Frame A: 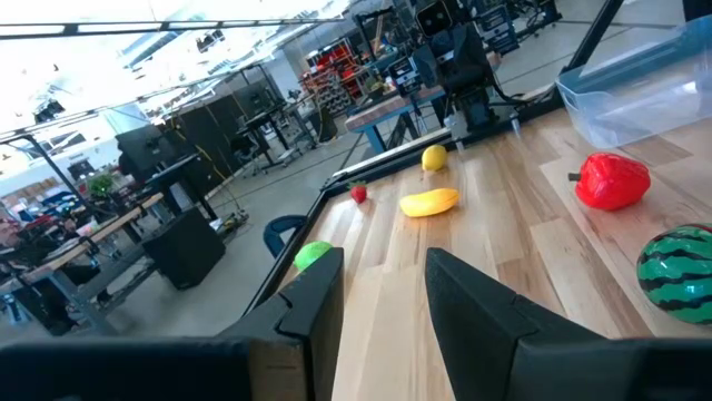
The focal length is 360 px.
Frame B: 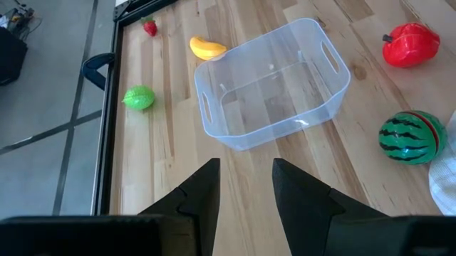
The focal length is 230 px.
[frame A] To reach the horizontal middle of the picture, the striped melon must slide left.
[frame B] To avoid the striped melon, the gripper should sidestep left.
